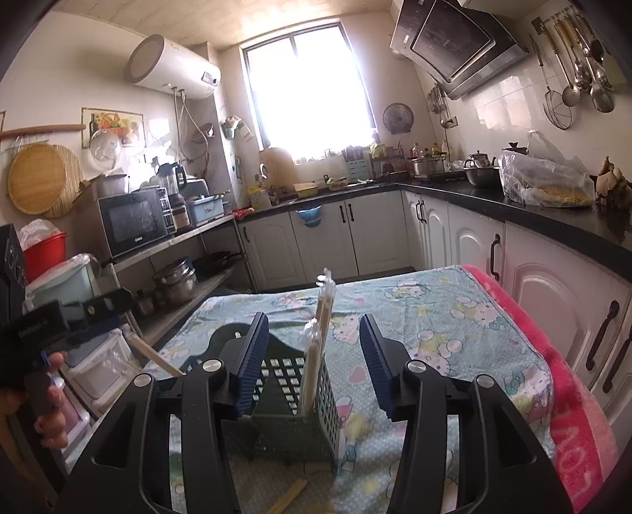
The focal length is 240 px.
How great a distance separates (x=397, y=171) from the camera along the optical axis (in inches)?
74.91

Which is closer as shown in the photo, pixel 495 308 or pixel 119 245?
pixel 495 308

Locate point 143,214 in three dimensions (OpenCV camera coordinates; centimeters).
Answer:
(-82.2, -21.7, 94.3)

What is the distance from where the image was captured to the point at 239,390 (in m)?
0.071

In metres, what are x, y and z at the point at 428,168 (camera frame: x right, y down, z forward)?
(0.751, -0.601, 1.390)

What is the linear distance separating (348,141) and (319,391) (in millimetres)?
2297

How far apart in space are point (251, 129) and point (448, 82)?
1.824 metres

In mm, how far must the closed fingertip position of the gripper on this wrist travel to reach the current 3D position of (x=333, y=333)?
337

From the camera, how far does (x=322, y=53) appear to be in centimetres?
184.4

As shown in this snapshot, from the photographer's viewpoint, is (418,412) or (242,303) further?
(242,303)

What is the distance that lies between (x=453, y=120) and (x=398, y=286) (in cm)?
165.3

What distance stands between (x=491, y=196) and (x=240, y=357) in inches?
26.35

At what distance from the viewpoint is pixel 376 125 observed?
1.938 m

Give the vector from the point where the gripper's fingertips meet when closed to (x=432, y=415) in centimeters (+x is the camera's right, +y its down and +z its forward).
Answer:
(3.3, 0.7, -7.7)

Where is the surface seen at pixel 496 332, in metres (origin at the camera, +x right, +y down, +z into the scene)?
(0.305, 0.121, 0.308)

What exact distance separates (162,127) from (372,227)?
6.057ft

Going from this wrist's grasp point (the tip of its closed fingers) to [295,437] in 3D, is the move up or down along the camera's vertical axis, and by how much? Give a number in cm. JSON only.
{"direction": "down", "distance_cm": 13.1}

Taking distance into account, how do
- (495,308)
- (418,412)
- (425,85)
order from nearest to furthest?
(418,412) < (495,308) < (425,85)

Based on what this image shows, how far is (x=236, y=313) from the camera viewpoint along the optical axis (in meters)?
0.623

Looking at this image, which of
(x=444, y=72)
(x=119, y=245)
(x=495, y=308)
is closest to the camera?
(x=495, y=308)

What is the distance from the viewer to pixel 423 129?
183.2 centimetres

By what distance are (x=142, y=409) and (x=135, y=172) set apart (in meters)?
1.746

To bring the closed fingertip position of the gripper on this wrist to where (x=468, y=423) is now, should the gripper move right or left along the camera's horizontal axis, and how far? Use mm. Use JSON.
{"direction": "right", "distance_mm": 49}

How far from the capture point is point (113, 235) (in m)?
0.754

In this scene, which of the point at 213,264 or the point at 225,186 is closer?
the point at 213,264

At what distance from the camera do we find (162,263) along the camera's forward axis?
1427 millimetres

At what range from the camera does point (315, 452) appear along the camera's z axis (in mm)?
194
